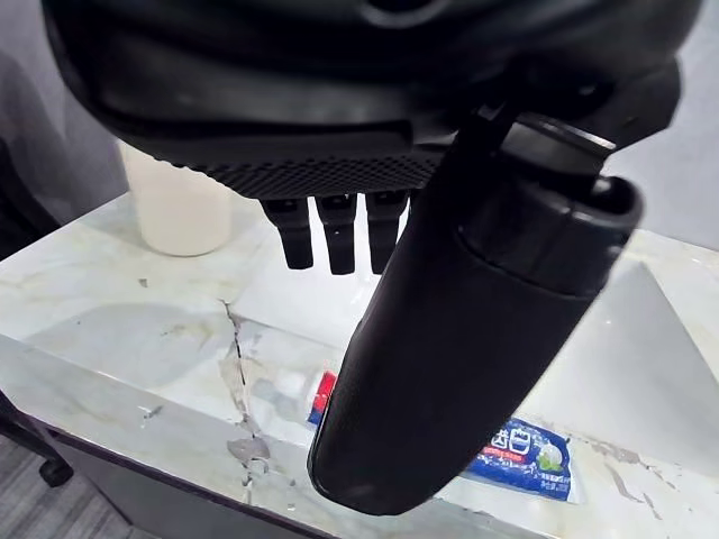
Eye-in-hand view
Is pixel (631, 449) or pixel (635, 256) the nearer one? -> pixel (631, 449)
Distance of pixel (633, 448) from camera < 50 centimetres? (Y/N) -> Y
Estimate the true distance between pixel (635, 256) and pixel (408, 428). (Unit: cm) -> 57.5 centimetres
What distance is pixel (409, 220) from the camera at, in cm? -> 6.7 centimetres
